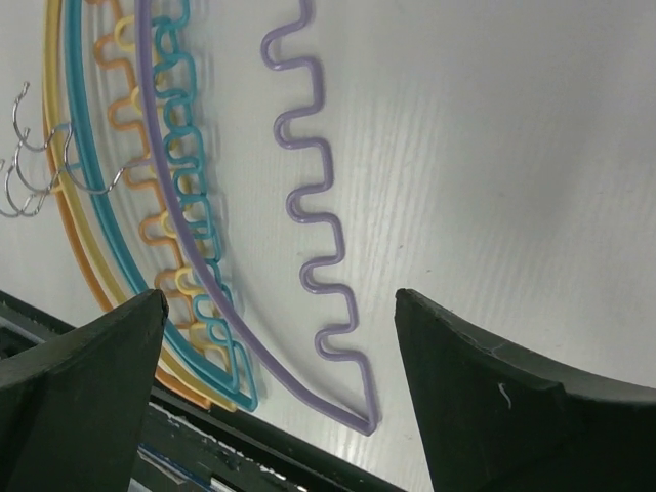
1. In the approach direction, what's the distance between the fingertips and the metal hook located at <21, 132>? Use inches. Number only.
11
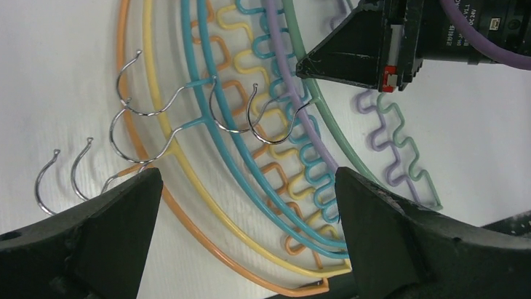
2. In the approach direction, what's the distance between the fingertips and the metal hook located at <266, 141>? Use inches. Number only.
5
